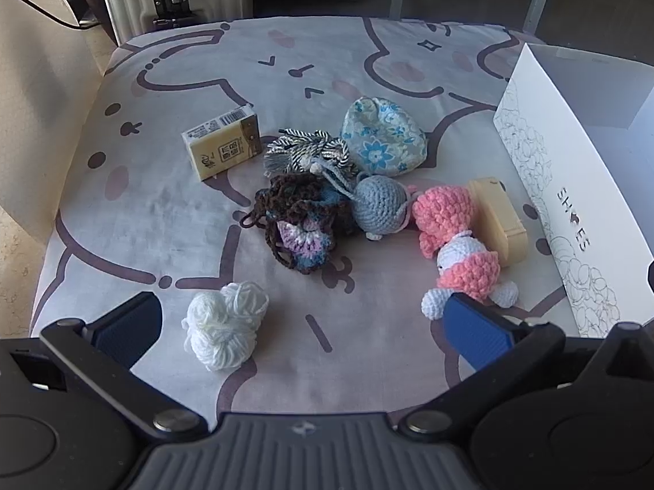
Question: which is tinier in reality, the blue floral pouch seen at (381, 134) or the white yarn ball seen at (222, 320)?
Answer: the white yarn ball

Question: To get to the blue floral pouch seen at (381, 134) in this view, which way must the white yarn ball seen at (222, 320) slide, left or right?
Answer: right

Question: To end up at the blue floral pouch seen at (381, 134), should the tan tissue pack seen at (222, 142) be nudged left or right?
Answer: right

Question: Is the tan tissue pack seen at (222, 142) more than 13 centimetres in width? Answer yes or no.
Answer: no

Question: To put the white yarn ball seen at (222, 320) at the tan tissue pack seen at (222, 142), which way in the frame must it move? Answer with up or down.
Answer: up

